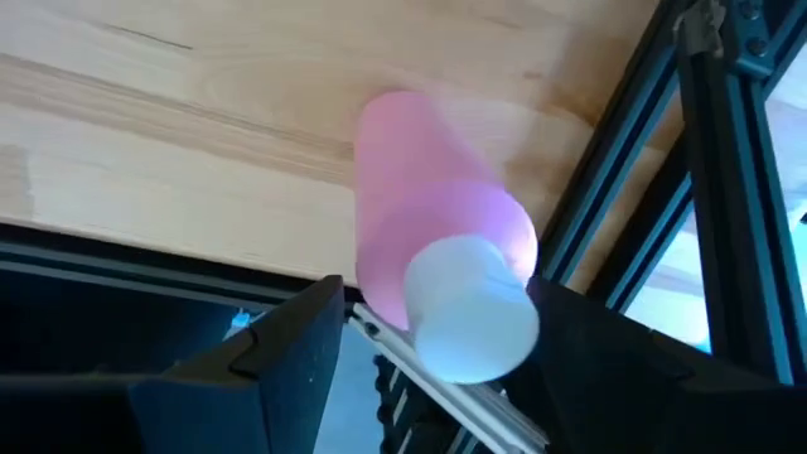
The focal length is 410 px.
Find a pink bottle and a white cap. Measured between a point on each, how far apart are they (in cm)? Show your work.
Pink bottle: at (444, 226), depth ≈ 10.2 cm
White cap: at (472, 313), depth ≈ 8.3 cm
Offset across the image ≈ 1.8 cm
Depth offset = 10.2 - 8.3 = 1.9 cm
Distance = sqrt(offset across the image^2 + depth offset^2) = sqrt(1.8^2 + 1.9^2) = 2.6 cm
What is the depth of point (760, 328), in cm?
13.2
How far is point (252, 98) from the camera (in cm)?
21.1
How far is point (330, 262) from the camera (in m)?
0.263
